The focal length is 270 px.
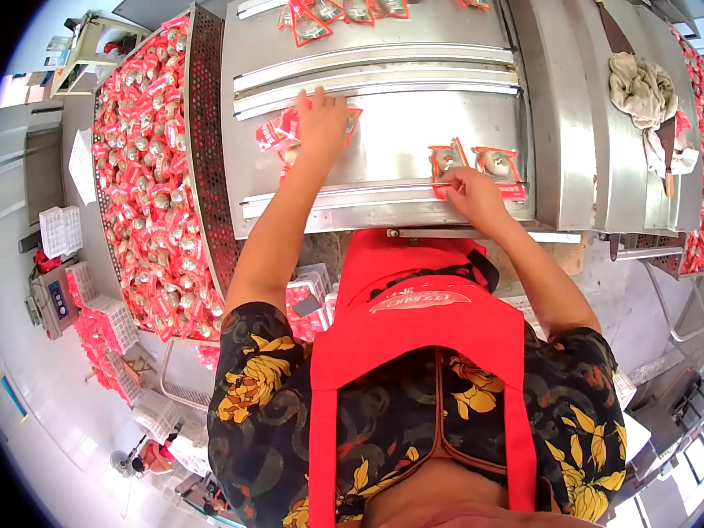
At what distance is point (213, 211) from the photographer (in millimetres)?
718

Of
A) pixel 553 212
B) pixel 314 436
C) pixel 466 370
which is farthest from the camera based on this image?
pixel 553 212

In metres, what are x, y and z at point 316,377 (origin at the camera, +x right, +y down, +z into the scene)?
(-0.036, 0.108, 0.240)

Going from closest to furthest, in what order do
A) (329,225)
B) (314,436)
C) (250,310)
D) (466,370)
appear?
(314,436)
(466,370)
(250,310)
(329,225)

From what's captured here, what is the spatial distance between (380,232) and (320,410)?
0.499m

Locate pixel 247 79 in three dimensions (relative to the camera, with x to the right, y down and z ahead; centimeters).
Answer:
(-25.2, -41.5, 48.1)

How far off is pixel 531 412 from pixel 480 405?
4.9 cm

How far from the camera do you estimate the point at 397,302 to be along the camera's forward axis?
296 mm

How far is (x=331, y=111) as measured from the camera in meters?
0.402

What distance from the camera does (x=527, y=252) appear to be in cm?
33.8

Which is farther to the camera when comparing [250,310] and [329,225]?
[329,225]

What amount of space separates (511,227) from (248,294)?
0.380 metres

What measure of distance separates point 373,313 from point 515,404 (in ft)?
0.576

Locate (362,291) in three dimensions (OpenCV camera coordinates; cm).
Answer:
(1.8, 4.8, 47.2)

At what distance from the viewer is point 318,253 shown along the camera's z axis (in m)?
1.531

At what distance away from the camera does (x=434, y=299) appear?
28.3 centimetres

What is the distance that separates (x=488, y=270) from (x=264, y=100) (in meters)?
0.606

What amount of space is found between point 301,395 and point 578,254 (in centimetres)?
209.7

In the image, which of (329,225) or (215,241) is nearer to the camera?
(329,225)

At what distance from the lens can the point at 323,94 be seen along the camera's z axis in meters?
0.412

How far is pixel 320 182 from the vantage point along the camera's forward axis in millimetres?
390

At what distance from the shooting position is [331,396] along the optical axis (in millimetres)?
217

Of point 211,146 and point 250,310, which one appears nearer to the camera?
point 250,310
